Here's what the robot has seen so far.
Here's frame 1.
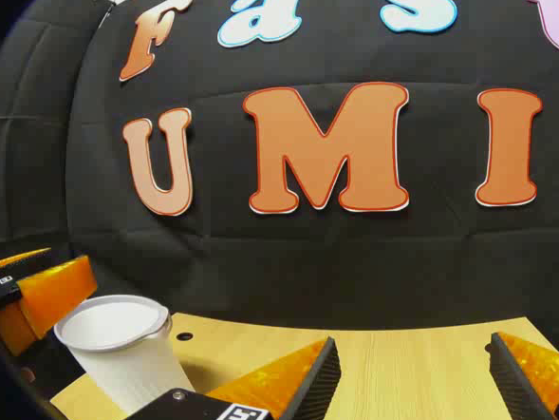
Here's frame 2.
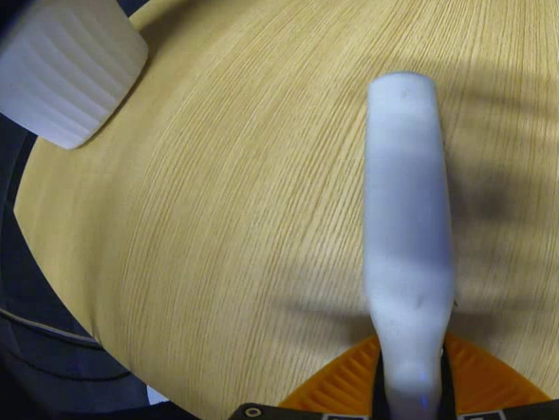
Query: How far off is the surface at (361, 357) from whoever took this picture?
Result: In camera coordinates, the surface at (361, 357) has a depth of 11 centimeters.
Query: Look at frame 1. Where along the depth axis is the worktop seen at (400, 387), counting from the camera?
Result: The picture puts the worktop seen at (400, 387) at a depth of 46 centimeters.
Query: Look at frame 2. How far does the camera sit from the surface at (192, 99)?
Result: Seen from the camera, the surface at (192, 99) lies at a depth of 26 centimeters.
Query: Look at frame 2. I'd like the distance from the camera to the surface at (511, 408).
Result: The surface at (511, 408) appears at a camera distance of 5 centimeters.
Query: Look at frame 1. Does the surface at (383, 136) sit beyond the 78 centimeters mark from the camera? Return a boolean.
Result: False
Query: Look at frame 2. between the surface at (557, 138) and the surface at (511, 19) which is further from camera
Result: Between the surface at (557, 138) and the surface at (511, 19), the one lying at greater depth is the surface at (511, 19).
